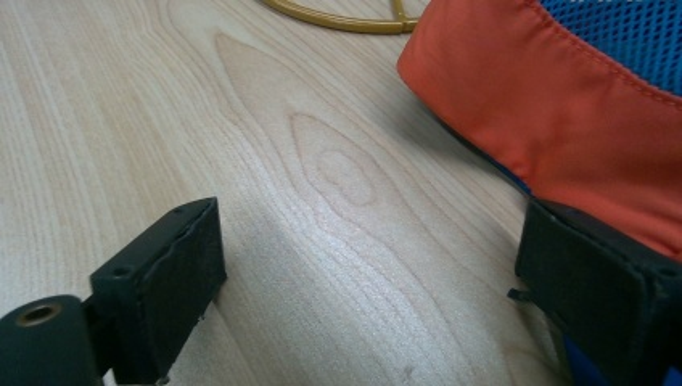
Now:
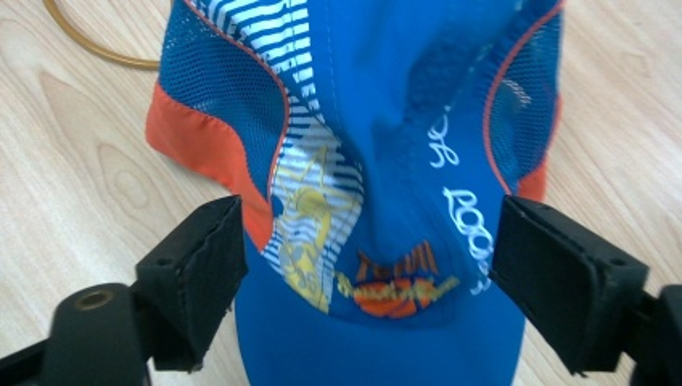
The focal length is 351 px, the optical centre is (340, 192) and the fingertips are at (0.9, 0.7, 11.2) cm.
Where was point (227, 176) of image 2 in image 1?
[526, 146]
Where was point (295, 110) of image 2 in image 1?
out of view
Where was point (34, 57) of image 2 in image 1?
[210, 19]
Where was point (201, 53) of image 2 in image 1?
out of view
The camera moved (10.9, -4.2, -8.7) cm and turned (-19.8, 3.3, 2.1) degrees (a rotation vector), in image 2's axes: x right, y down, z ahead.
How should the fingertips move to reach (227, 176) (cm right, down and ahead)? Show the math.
Same point in image 1: (526, 146)
Lens distortion: small
With the camera's turn undone = (526, 146) rotated by (19.8, -3.3, -2.1) degrees = (516, 7)
Disparity in x = 516 − 227 = 289 px
Pixels from centre = 516 − 340 = 176 px
Depth = (focal length × move right − pixels from centre × move ahead) / disparity = (351 × 10.9 − 176 × (-8.7)) / 289 = (3825.9 − (-1531.2)) / 289 = 5357.1 / 289 = 18.5 cm
Right of the camera = (x − centre x) × depth / focal length = (227 − 340) × 18.5 / 351 = -6.0 cm
Down from the camera = (y − centre y) × depth / focal length = (176 − 192) × 18.5 / 351 = -0.8 cm
From the fingertips = (right, down, depth) − fingertips = (-6.0, -0.8, 18.5) − (0.9, 0.7, 11.2) = (-6.9, -1.5, 7.3) cm
Between the fingers? no
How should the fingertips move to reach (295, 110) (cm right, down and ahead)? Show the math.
Same point in image 1: out of view, so can't triangulate
Estimated depth ≈ 11.9 cm
Right of the camera = (x − centre x) × depth / focal length = (295 − 340) × 11.9 / 351 = -1.5 cm
Down from the camera = (y − centre y) × depth / focal length = (110 − 192) × 11.9 / 351 = -2.8 cm
From the fingertips = (right, down, depth) − fingertips = (-1.5, -2.8, 11.9) − (0.9, 0.7, 11.2) = (-2.4, -3.5, 0.7) cm
Between the fingers? no
